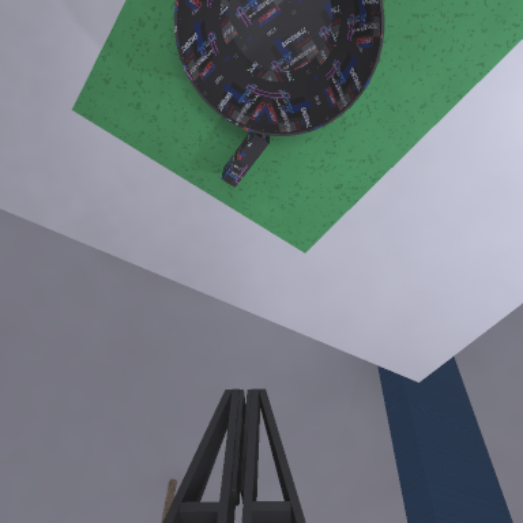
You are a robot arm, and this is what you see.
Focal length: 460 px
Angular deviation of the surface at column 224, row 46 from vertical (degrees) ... 34
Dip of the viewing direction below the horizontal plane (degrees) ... 50
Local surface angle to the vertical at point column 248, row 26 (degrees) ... 90
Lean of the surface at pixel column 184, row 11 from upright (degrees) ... 18
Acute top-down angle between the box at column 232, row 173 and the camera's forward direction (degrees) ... 32
